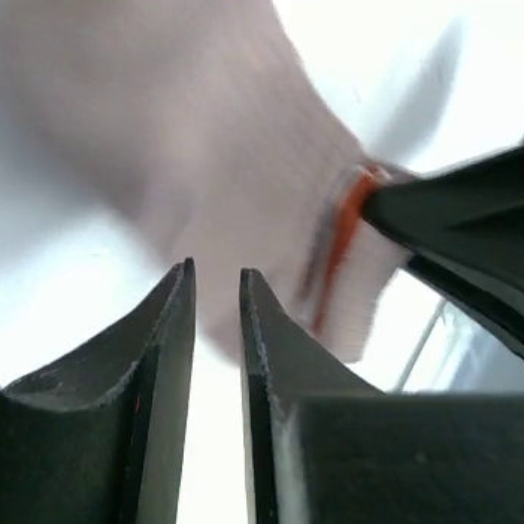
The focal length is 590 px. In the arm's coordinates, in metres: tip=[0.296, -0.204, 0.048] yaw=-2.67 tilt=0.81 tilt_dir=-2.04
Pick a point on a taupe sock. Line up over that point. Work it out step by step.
Taupe sock: pixel (145, 50)
Going straight down, the gripper lands at: (132, 221)
Offset right in the image ≈ 0.007 m
Offset up in the image ≈ 0.050 m
Image right, in the arm's axes = (cos(yaw), sin(yaw)) = (cos(-2.67), sin(-2.67)) = (-0.891, -0.454)
Image up, in the arm's axes = (-sin(yaw), cos(yaw)) = (0.454, -0.891)
Move = offset right × image right + offset up × image up = 0.007 × (-0.891, -0.454) + 0.050 × (0.454, -0.891) = (0.016, -0.048) m
New position = tip + move = (0.296, -0.204) + (0.016, -0.048) = (0.312, -0.252) m
Distance to move = √(0.016² + (-0.048)²) = 0.051 m
Lined up to begin with (within 0.02 m)? 0.051 ≥ 0.02, so no
